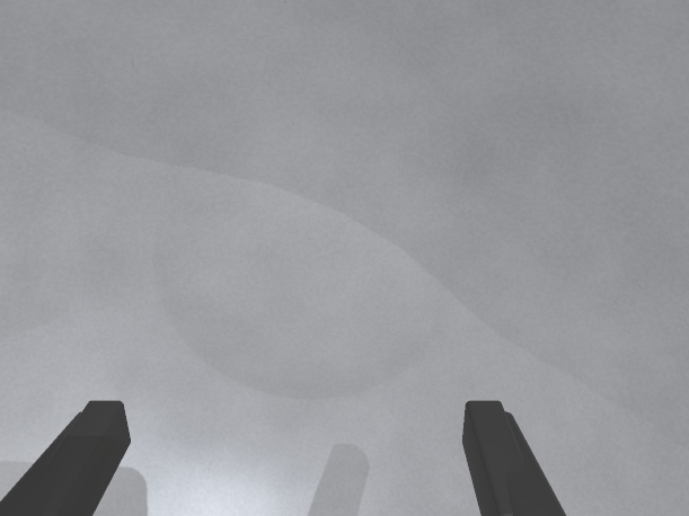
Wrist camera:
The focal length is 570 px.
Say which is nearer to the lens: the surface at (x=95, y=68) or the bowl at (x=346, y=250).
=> surface at (x=95, y=68)
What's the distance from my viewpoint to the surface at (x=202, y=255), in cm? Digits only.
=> 13.7
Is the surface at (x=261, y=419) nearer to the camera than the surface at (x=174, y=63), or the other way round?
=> surface at (x=174, y=63)
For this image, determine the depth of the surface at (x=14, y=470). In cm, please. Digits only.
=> 12.8
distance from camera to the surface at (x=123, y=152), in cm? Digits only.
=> 12.3
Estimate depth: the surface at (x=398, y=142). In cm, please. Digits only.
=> 12.4
